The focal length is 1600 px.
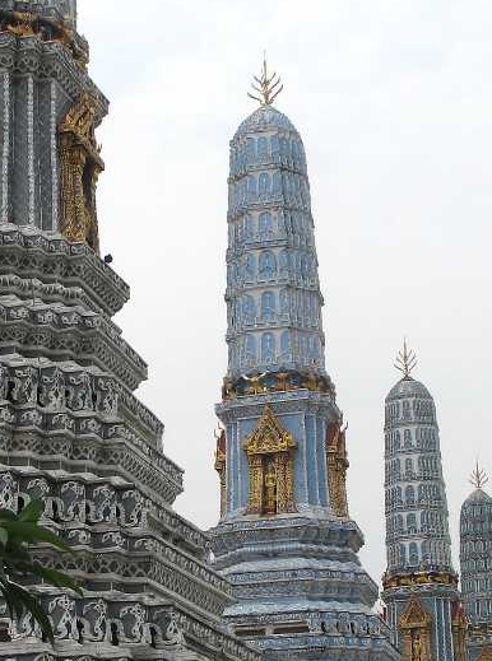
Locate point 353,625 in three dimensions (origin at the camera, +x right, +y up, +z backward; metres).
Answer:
(2.03, -5.57, -30.02)

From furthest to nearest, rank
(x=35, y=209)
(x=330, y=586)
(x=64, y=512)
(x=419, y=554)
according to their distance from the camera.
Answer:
(x=419, y=554), (x=330, y=586), (x=35, y=209), (x=64, y=512)

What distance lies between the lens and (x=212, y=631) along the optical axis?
19.1 meters

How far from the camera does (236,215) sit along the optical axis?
35.8 meters

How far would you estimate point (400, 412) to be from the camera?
4534 cm

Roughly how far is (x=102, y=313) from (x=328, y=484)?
44.7ft

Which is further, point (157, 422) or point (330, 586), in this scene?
point (330, 586)

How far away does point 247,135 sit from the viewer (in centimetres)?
3633

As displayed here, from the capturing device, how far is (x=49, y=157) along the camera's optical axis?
20711 mm

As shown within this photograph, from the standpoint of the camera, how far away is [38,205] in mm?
20402

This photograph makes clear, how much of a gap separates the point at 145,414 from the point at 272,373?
13298mm

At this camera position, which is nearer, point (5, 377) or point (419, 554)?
point (5, 377)

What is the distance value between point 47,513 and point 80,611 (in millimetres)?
1222

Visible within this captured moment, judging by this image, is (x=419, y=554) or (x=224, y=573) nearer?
(x=224, y=573)

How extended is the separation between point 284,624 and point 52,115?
12436mm

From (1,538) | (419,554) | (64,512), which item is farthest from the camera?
(419,554)

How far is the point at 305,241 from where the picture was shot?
35.3m

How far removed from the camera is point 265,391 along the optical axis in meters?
33.1

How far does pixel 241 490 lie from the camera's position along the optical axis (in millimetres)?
32418

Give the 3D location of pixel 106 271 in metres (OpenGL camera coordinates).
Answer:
(-1.79, 0.75, -20.53)

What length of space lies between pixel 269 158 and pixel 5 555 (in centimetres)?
2755

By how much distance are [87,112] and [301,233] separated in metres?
14.3

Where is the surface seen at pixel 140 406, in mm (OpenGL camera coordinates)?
(-1313, -955, -19931)
